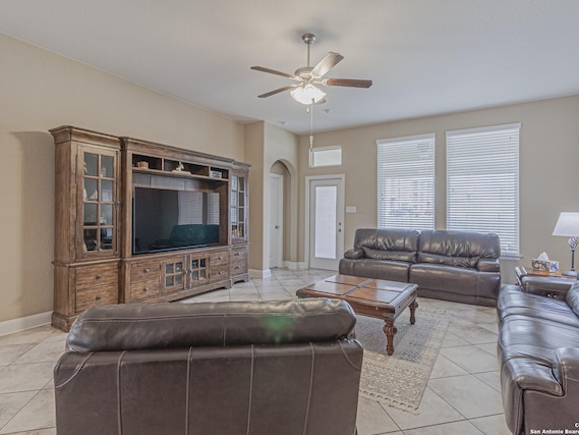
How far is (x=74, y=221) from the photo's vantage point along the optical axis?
3299 millimetres

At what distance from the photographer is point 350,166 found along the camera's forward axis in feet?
21.0

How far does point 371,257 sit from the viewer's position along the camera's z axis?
5418 mm

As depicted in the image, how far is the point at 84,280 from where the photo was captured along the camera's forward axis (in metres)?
3.38

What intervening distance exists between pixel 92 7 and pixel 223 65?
1.35 m

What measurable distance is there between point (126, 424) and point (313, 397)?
63 centimetres

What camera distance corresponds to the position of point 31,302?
3.36m

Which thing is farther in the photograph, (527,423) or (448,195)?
(448,195)

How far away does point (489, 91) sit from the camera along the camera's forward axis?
434 centimetres

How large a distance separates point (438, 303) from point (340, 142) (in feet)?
12.0

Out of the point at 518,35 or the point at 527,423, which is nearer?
the point at 527,423

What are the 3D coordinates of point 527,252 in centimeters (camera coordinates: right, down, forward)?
(367, 53, 478)

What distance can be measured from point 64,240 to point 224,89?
273cm

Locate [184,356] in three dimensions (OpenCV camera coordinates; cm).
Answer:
(-35, 46, 104)

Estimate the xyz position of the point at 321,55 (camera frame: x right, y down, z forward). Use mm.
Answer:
(348, -1778, 3429)

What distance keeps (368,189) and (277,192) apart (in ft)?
6.68

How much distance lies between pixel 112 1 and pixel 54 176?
1.96 meters

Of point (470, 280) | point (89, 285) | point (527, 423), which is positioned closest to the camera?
point (527, 423)

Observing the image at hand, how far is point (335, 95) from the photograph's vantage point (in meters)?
4.57

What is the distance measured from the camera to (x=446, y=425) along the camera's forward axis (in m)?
1.84

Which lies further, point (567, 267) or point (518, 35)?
point (567, 267)

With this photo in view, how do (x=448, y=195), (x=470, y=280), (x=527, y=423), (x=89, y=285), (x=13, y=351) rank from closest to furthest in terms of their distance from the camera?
1. (x=527, y=423)
2. (x=13, y=351)
3. (x=89, y=285)
4. (x=470, y=280)
5. (x=448, y=195)

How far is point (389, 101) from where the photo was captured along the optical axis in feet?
15.7
